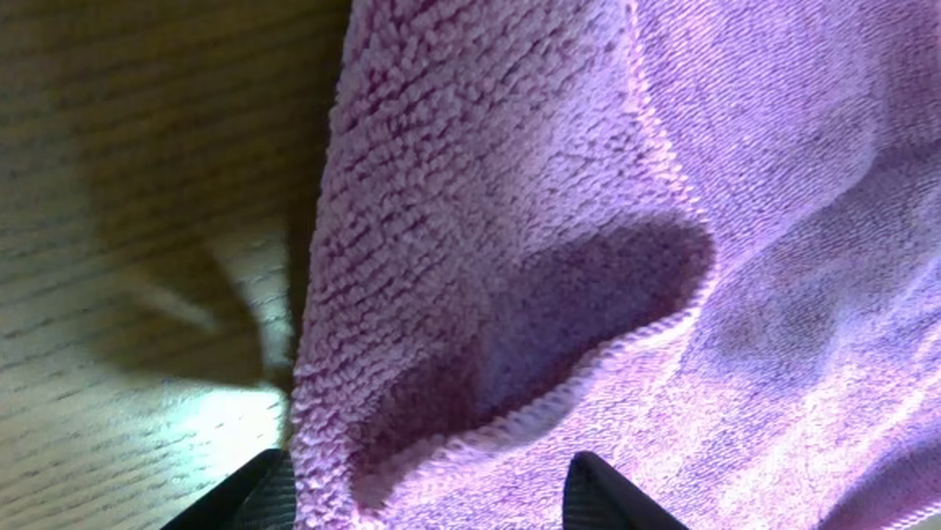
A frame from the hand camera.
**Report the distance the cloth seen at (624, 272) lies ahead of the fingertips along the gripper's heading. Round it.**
1 inch.

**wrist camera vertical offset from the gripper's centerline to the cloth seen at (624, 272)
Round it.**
Up: 1 inch.

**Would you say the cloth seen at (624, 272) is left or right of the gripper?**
Right.

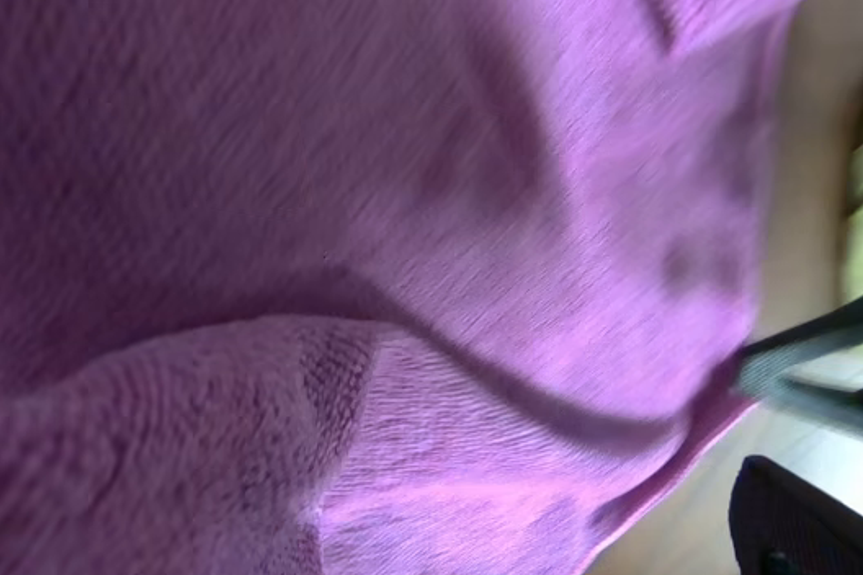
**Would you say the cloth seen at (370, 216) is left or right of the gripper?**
Left.

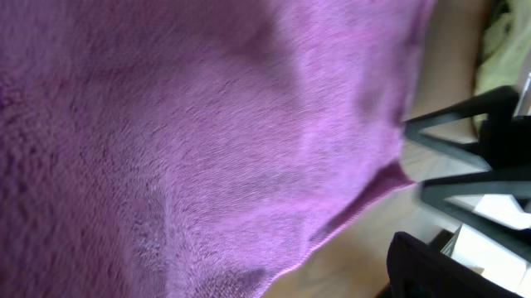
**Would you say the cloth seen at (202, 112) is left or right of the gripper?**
Left.

